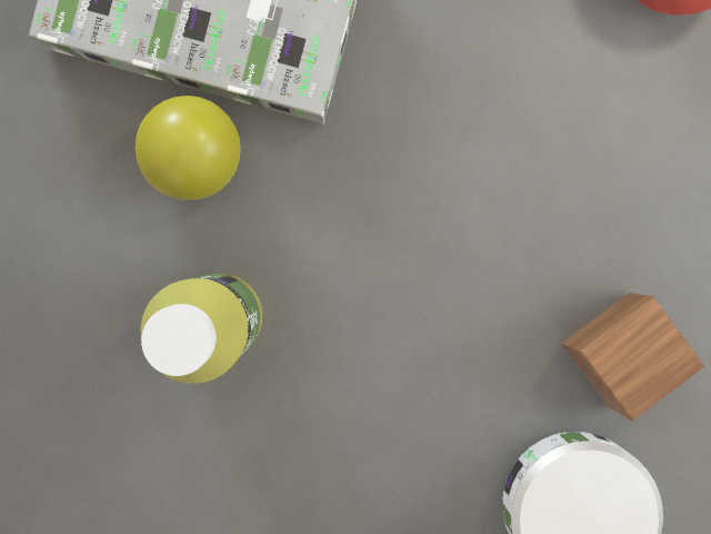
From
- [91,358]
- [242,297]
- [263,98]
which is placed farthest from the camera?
[91,358]

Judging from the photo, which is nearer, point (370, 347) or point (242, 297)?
point (242, 297)

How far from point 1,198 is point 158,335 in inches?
7.64

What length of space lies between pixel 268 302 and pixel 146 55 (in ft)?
0.50

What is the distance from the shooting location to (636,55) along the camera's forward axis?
52.3 cm

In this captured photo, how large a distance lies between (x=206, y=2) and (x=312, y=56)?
0.211ft

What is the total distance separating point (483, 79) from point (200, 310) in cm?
23.2

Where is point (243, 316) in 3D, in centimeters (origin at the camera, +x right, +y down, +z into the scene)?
(-5.4, 2.4, 42.9)

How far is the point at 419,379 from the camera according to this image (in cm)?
52.4

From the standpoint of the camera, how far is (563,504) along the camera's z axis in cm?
49.2

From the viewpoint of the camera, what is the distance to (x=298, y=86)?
1.593 ft

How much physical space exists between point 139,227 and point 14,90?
4.18 inches

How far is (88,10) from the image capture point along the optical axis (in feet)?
1.58

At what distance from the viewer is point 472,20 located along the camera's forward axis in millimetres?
520

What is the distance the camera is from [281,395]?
0.52 metres

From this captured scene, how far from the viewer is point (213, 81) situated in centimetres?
48.5

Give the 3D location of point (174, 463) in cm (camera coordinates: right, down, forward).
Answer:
(-10.6, 11.5, 52.3)

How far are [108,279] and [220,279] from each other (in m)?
0.10

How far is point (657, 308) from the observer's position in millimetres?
484

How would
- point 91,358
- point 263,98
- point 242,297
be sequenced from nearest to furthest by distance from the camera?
1. point 242,297
2. point 263,98
3. point 91,358

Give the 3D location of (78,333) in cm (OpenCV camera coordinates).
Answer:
(-16.1, 3.8, 52.0)

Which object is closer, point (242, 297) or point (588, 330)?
point (242, 297)

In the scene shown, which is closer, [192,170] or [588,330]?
[192,170]
